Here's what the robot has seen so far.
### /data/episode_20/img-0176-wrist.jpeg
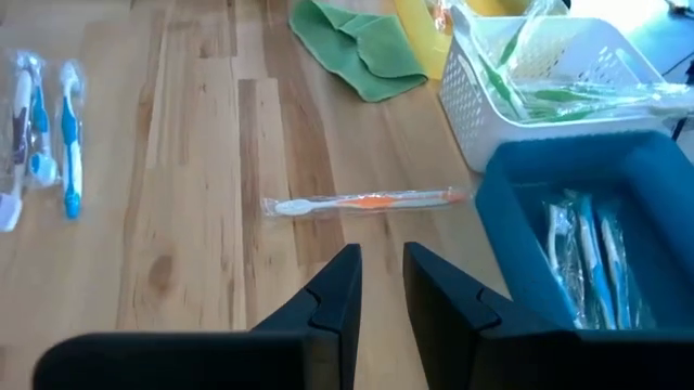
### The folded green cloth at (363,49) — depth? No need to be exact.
The folded green cloth at (363,49) sits 17 inches from the camera.

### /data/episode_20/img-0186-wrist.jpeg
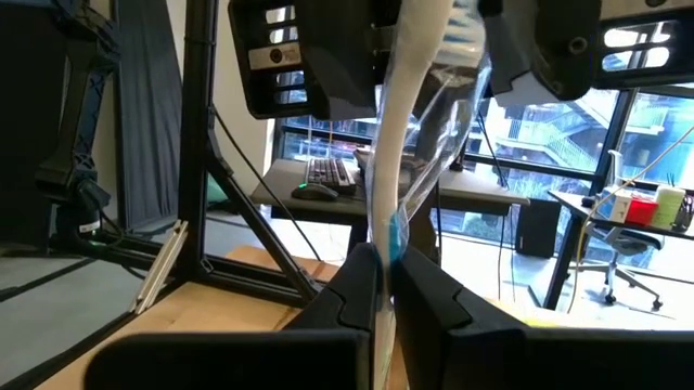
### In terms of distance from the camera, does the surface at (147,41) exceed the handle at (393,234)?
Yes

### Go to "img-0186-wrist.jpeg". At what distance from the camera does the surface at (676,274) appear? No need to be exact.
The camera is separated from the surface at (676,274) by 126 inches.

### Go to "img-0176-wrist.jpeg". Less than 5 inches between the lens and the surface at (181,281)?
No

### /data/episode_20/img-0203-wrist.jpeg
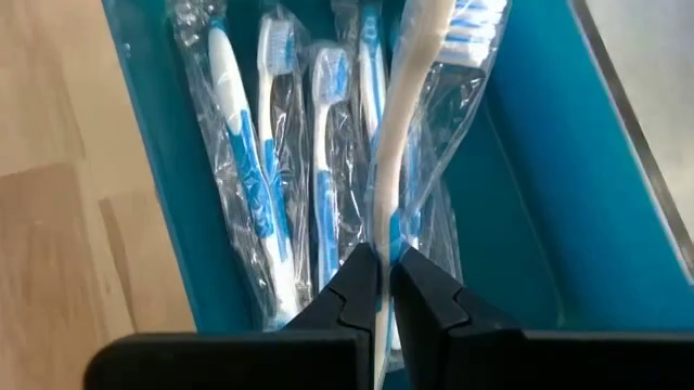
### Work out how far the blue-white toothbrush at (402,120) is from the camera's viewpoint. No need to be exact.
The camera is separated from the blue-white toothbrush at (402,120) by 3 inches.

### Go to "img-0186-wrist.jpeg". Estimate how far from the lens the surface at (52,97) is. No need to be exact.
The surface at (52,97) is at a depth of 77 inches.

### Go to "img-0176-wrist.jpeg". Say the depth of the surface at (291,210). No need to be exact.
The surface at (291,210) is at a depth of 13 inches.

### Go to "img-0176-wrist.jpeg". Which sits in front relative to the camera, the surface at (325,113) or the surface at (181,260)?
Of the surface at (325,113) and the surface at (181,260), the shallower in depth is the surface at (181,260).

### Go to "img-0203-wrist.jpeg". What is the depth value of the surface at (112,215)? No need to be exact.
The surface at (112,215) appears at a camera distance of 6 inches.

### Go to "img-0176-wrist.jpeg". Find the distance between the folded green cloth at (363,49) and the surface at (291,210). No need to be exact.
A straight line from the folded green cloth at (363,49) to the surface at (291,210) would be 9 inches long.

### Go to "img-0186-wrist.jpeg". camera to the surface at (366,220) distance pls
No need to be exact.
The distance between the lens and the surface at (366,220) is 38 inches.

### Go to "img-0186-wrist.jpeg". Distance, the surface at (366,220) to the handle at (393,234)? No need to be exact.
Taking depth into account, the surface at (366,220) and the handle at (393,234) are 34 inches apart.

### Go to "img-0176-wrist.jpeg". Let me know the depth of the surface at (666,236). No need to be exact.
In camera coordinates, the surface at (666,236) has a depth of 13 inches.

